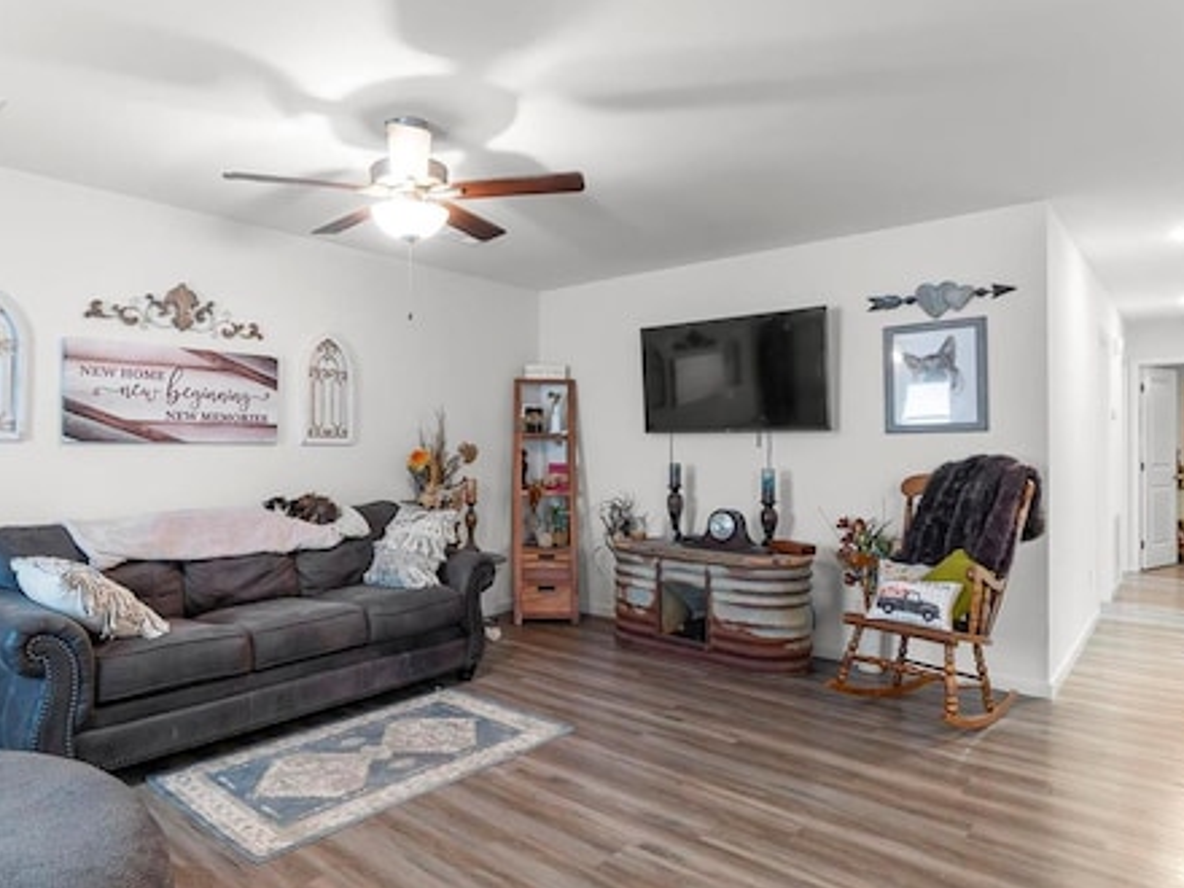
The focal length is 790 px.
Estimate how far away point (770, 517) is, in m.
4.668
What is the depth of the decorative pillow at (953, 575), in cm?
363.9
